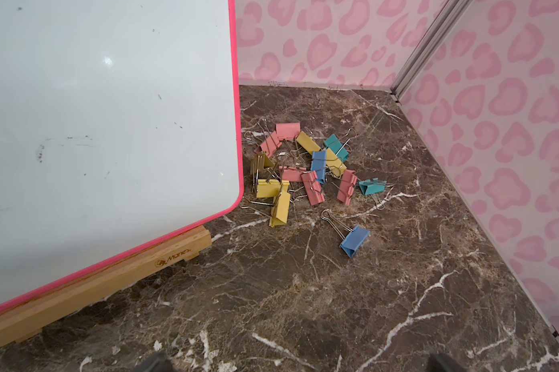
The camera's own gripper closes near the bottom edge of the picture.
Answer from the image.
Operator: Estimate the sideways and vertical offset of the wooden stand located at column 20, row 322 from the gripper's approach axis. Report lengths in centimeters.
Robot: left 21.8 centimeters and down 7.8 centimeters
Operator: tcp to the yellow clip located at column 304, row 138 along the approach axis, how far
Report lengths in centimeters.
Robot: 43.4 centimeters
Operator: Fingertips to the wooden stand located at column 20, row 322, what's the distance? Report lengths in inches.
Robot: 9.8 inches
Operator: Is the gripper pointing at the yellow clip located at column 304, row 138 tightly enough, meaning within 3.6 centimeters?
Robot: yes
